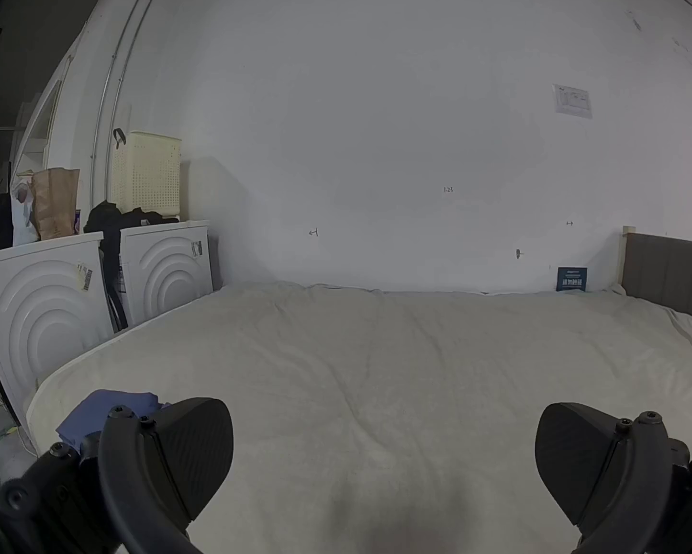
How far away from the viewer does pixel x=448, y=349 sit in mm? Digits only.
618
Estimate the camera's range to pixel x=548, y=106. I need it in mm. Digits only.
869
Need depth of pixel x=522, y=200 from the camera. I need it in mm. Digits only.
1017
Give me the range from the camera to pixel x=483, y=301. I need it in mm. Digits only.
963
